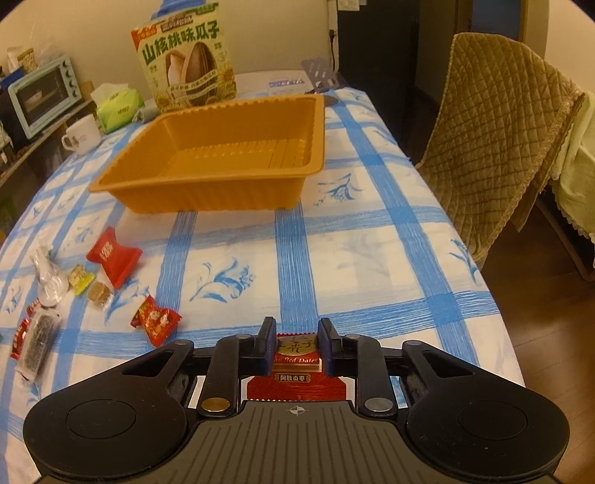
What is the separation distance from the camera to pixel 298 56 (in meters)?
1.012

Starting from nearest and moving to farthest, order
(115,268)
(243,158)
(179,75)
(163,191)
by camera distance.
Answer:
(115,268)
(163,191)
(243,158)
(179,75)

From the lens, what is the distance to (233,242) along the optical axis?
26.9cm

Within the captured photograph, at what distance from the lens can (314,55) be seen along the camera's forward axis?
1.016 m

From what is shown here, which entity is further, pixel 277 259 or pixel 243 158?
pixel 243 158

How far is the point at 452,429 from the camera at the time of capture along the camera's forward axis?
0.044 metres

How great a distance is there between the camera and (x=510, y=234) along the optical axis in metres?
1.231

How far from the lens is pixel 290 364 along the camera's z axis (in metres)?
0.131

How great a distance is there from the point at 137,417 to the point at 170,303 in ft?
0.653

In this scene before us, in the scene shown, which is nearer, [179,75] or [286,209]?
[286,209]

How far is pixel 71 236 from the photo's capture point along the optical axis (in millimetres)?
311

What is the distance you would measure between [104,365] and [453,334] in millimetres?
298

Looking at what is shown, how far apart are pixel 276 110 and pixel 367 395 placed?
400 millimetres

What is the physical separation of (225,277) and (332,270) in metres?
0.095

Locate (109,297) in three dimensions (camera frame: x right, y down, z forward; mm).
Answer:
(-193, 41, 236)

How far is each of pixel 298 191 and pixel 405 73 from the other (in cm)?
88.8

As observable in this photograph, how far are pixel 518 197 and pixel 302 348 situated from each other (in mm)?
671

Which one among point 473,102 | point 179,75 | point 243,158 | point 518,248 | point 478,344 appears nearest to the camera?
point 478,344

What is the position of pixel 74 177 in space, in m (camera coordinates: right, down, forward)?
(-0.488, -0.175, 0.443)

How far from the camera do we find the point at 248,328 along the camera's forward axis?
210mm

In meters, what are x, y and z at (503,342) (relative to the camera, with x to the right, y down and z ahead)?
(0.174, 0.072, 0.180)

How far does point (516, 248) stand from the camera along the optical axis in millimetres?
1168

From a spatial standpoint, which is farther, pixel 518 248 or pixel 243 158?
pixel 518 248
